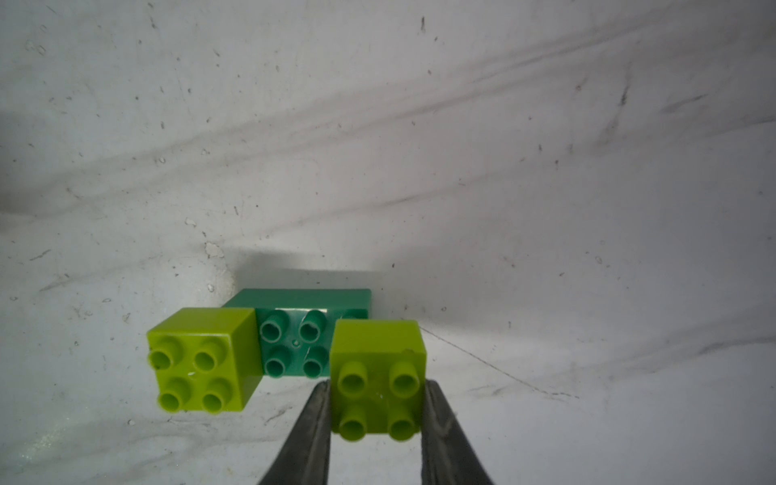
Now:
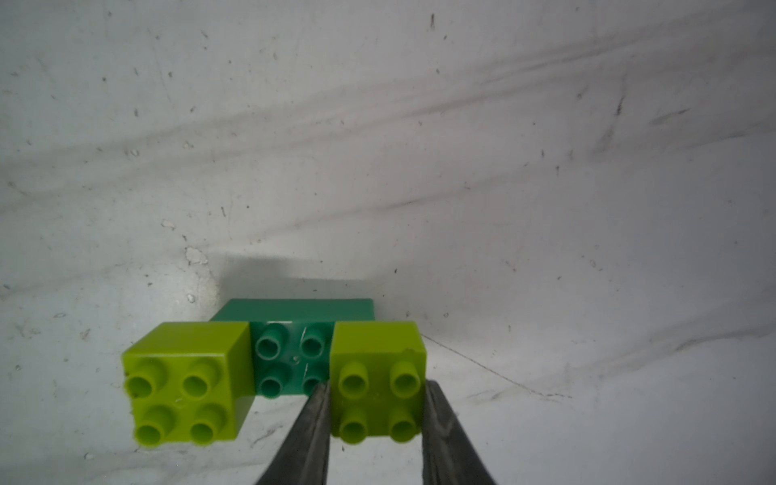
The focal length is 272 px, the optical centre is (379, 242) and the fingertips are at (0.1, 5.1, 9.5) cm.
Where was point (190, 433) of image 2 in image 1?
[202, 402]
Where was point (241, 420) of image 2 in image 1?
[247, 395]
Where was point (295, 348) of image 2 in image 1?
[295, 332]
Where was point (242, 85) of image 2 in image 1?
[250, 96]
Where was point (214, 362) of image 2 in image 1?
[220, 341]
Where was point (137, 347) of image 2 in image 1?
[159, 327]
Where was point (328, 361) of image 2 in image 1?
[327, 352]
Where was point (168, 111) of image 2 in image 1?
[188, 122]
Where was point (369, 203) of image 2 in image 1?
[366, 200]
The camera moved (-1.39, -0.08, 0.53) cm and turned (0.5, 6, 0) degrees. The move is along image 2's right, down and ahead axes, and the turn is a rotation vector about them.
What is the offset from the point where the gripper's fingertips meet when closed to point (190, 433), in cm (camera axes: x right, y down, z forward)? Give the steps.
Same point in image 1: (202, 402)
Lens distortion: small
With the camera's turn undone = (202, 402) rotated by (-0.5, -6, 0) degrees = (157, 418)
Parallax in x = 157 - 190 = -33 px
Pixels from centre = 157 - 379 = -222 px
Depth = (focal length · move right - pixels from centre · move ahead) / parallax = (272 · (-1.39) - (-222) · 0.53) / (-33) = (-378.08 - (-117.66)) / (-33) = -260.42 / (-33) = 7.9 cm
Right of the camera ≈ -5.5 cm
Down from the camera ≈ 5.2 cm
From the fingertips = (right, down, depth) - fingertips = (-5.5, 5.2, 7.9) - (0.1, 5.1, 9.5) = (-5.6, 0.1, -1.6) cm
Between the fingers? no
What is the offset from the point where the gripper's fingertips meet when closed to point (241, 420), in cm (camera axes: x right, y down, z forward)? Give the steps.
Same point in image 1: (247, 395)
Lens distortion: small
With the camera's turn undone = (247, 395) rotated by (-0.5, -6, 0) degrees = (209, 407)
Parallax in x = 209 - 241 = -32 px
Pixels from centre = 209 - 379 = -170 px
Depth = (focal length · move right - pixels from centre · move ahead) / parallax = (272 · (-1.39) - (-170) · 0.53) / (-32) = (-378.08 - (-90.1)) / (-32) = -287.98 / (-32) = 9.0 cm
Right of the camera ≈ -4.6 cm
Down from the camera ≈ 5.5 cm
From the fingertips = (right, down, depth) - fingertips = (-4.6, 5.5, 9.0) - (0.1, 5.1, 9.5) = (-4.7, 0.4, -0.5) cm
Between the fingers? maybe
